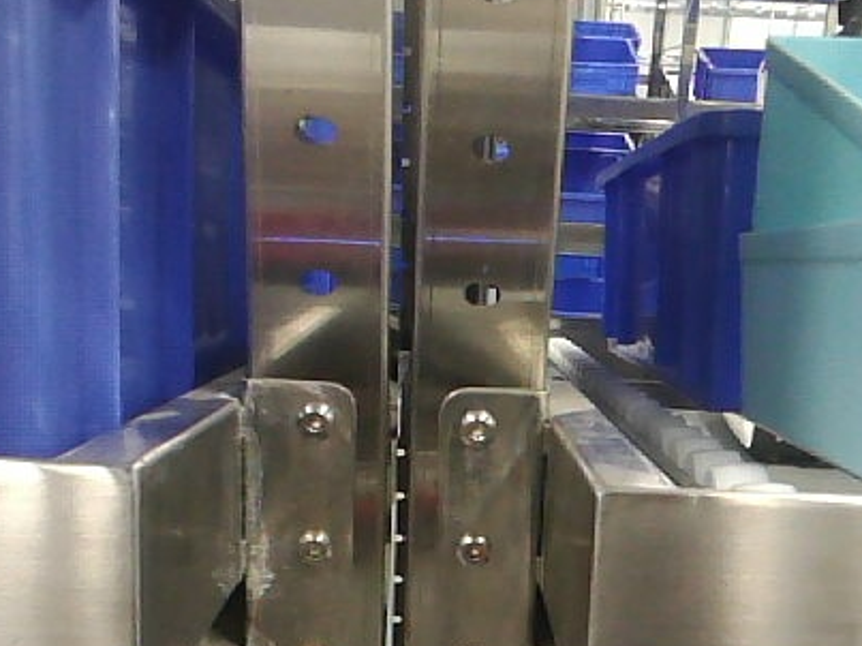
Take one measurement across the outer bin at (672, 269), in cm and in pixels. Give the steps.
Real size ≈ 16.1 cm
Opposite edges: (665, 375), (683, 123)
Size in pixels = sqrt((683 - 665)^2 + (375 - 123)^2) = 253 px
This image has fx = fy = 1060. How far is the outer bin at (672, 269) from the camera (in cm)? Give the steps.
Depth = focal length * real size / size in pixels = 1060 * 16.1 / 253 = 67.5 cm
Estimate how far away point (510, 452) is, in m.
0.381
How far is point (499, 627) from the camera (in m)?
0.397
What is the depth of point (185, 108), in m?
0.412
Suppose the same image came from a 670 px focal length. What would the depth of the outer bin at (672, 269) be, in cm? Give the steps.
Depth = focal length * real size / size in pixels = 670 * 16.1 / 253 = 42.6 cm
